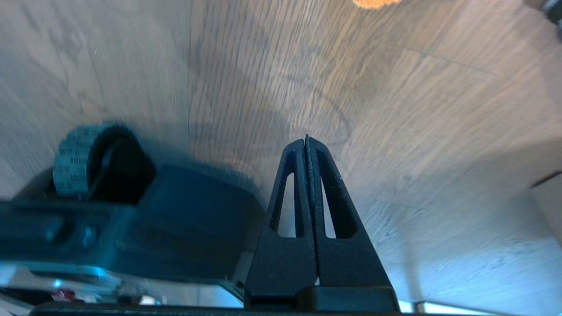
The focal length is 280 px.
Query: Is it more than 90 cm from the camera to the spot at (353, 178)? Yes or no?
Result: no
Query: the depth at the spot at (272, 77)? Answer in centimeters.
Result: 38.2 cm
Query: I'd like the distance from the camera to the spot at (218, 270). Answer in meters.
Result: 0.368 m
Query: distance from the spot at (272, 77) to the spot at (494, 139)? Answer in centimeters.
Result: 34.6 cm
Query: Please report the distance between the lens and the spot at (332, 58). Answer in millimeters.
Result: 350 mm
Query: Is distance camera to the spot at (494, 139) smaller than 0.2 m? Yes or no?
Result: no
